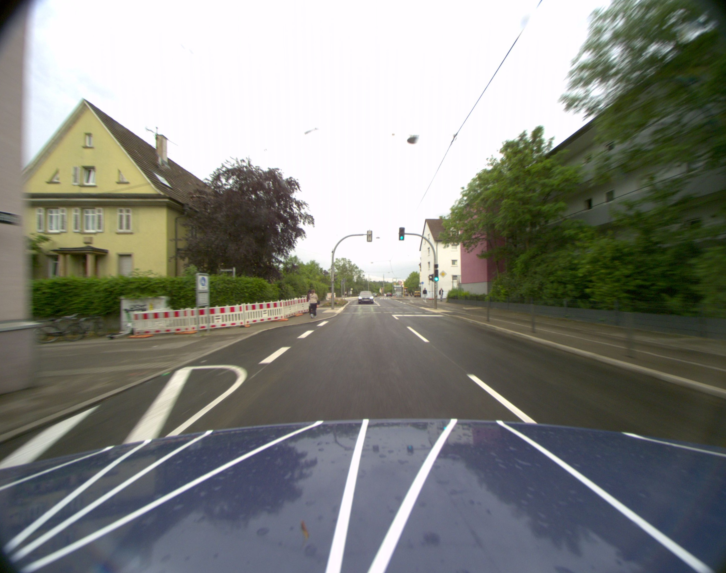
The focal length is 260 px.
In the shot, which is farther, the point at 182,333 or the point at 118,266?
the point at 118,266

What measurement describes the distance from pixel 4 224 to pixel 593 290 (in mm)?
18292

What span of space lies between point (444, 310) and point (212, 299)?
1509cm

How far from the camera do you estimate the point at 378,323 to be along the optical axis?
1235 centimetres

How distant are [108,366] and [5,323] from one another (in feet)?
9.62

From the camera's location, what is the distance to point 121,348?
9342 mm

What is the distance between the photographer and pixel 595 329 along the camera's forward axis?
33.6ft

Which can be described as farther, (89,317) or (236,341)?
(89,317)

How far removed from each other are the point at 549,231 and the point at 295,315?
15.5 metres

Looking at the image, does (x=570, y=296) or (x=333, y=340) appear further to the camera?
(x=570, y=296)

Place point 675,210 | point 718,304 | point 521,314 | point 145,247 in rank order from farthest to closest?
point 145,247, point 521,314, point 675,210, point 718,304

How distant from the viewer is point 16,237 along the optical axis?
4635mm

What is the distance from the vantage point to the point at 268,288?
15874 millimetres

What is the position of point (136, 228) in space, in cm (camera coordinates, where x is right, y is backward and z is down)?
(-1491, -1747, -385)

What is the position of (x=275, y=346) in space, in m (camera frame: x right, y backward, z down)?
(-2.70, -8.12, 1.87)

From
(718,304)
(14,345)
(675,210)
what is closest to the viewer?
(14,345)

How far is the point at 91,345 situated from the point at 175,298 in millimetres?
3398

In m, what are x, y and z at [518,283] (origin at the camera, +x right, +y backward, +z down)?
(10.06, -16.72, -0.18)

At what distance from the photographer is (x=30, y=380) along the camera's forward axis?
465cm

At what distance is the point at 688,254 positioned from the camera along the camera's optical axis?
8.43m

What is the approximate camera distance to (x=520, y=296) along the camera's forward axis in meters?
16.7

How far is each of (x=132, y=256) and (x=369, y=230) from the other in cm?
1611

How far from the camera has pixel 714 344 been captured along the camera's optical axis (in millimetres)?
7129
